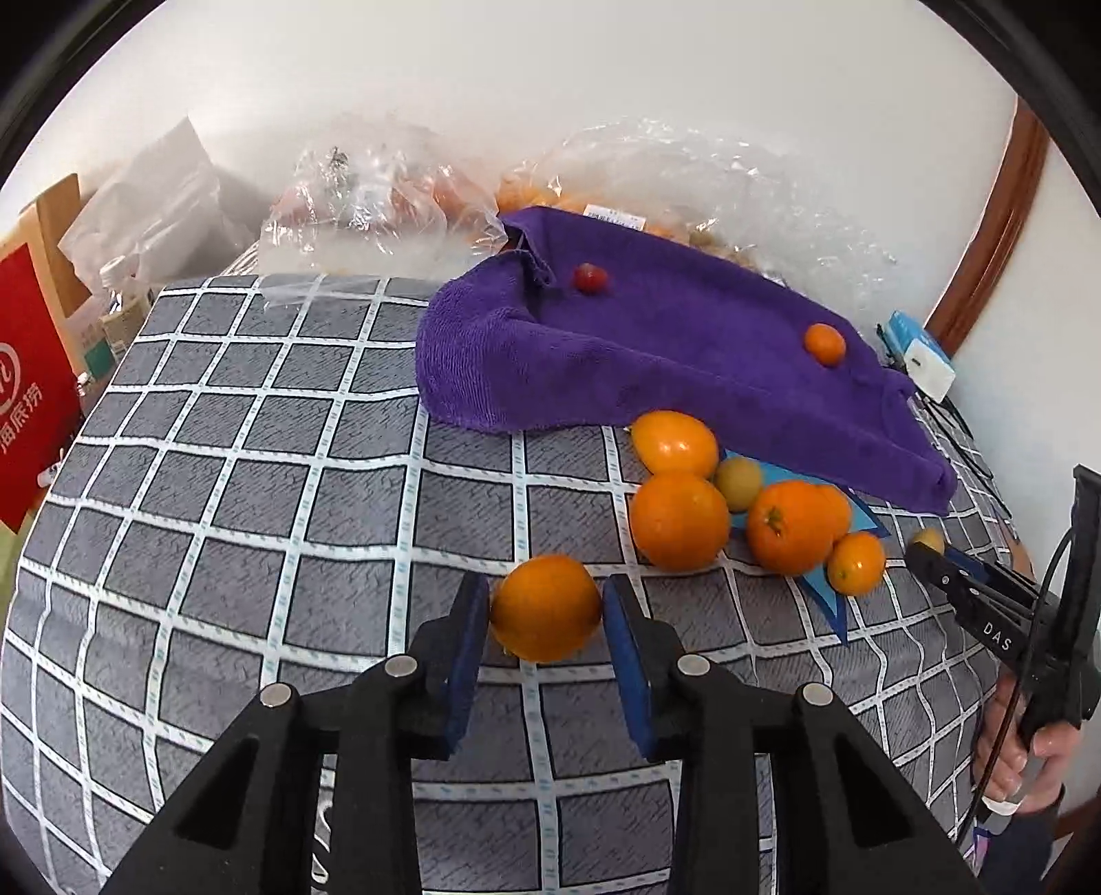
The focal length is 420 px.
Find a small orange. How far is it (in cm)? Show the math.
Location: (678, 514)
Edge pixels: (679, 471), (679, 571)
Apparent size = 571 - 471 = 100 px
Actual size ~ 3.7 cm
Depth = focal length * actual size / apparent size = 420 * 3.7 / 100 = 15.5 cm
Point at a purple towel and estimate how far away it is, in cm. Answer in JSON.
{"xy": [686, 330], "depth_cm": 27.0}
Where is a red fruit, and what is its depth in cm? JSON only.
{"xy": [590, 277], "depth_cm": 25.7}
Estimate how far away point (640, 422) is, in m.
0.18
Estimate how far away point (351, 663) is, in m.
0.11
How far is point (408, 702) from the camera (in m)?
0.07
